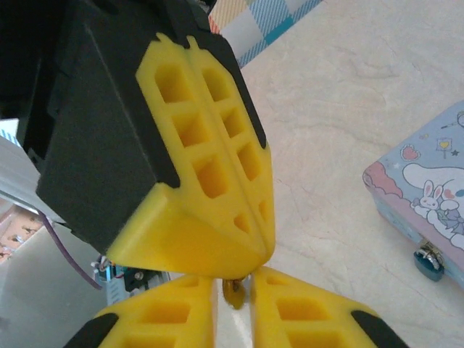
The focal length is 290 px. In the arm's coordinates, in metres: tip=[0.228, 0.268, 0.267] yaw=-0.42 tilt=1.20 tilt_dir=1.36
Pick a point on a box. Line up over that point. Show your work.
Box: at (428, 188)
Spot straight below the gripper: (233, 282)
Gap right in the picture: about 0.102 m
Gap up in the picture: about 0.118 m
Picture right, in the arm's axes = (cos(yaw), sin(yaw)) = (cos(-0.42), sin(-0.42)) = (0.913, -0.408)
Picture up, in the arm's axes = (-sin(yaw), cos(yaw)) = (0.408, 0.913)
Move = gap right * picture right + gap up * picture up = 0.102 * (0.913, -0.408) + 0.118 * (0.408, 0.913) = (0.141, 0.066) m
New position = tip + move = (0.228, 0.268) + (0.141, 0.066) = (0.369, 0.334) m
Length of the move = sqrt(0.141^2 + 0.066^2) = 0.156 m
Lined up to begin with (within 0.02 m)? 0.156 >= 0.02, so no
